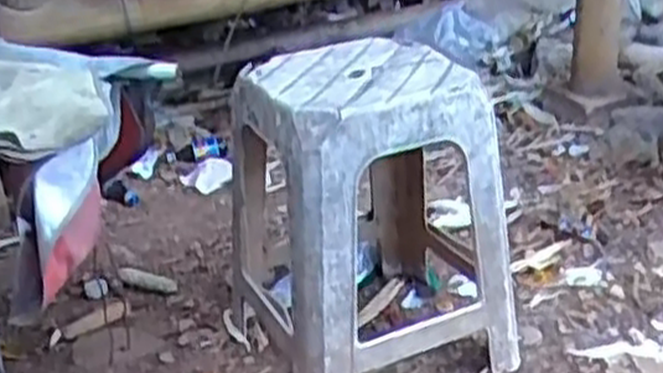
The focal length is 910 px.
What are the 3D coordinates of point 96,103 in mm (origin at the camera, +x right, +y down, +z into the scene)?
(-284, -100, 1116)

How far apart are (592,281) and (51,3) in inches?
43.90

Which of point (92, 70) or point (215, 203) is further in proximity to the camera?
point (215, 203)

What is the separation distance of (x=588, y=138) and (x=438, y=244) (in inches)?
30.08

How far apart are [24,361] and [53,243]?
1.648 feet

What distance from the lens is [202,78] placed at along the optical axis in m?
2.688

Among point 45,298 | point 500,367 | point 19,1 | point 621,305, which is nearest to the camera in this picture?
point 45,298

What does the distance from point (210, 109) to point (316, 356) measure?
1511mm

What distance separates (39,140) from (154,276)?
2.372 feet

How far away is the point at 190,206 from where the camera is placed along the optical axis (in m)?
2.108

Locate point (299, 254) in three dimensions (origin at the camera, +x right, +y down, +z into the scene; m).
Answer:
(-0.044, 0.093, 1.235)

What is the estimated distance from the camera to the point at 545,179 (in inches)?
81.59

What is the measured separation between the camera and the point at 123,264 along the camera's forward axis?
172.8cm

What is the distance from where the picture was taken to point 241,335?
5.005 ft

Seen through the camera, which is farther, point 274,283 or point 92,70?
point 274,283

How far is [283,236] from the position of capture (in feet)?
6.437

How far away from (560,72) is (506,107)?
204 millimetres

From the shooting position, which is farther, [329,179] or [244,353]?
[244,353]

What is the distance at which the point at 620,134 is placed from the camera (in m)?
2.224

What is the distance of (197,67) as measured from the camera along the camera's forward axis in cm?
267.1

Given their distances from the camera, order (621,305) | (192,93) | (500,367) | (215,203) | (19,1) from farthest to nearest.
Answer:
(192,93), (215,203), (19,1), (621,305), (500,367)

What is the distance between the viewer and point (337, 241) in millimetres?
1189

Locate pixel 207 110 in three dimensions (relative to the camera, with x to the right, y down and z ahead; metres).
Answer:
(-0.352, -0.215, 2.621)
